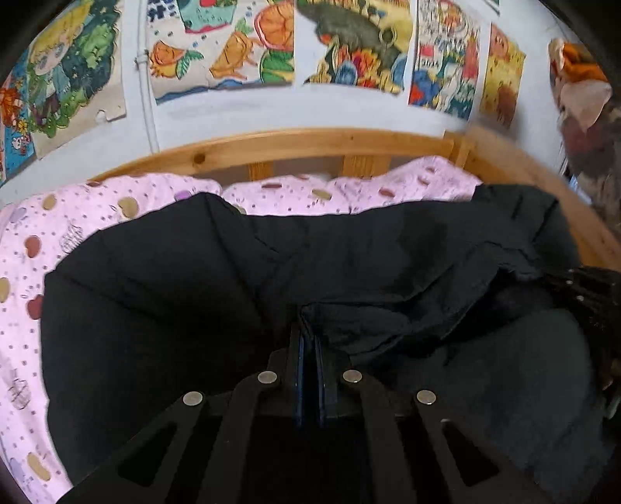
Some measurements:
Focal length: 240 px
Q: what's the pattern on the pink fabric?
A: It's covered in scattered spots in colors like brown, tan and purple, with a few small line drawings.
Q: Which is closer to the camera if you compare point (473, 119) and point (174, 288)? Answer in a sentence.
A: Point (174, 288) is in front.
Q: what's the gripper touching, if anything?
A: looks like the black fabric
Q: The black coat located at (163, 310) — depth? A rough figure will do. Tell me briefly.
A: Roughly 12 cm.
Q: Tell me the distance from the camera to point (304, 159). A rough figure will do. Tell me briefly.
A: Around 41 cm.
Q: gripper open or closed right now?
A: closed, or nearly so
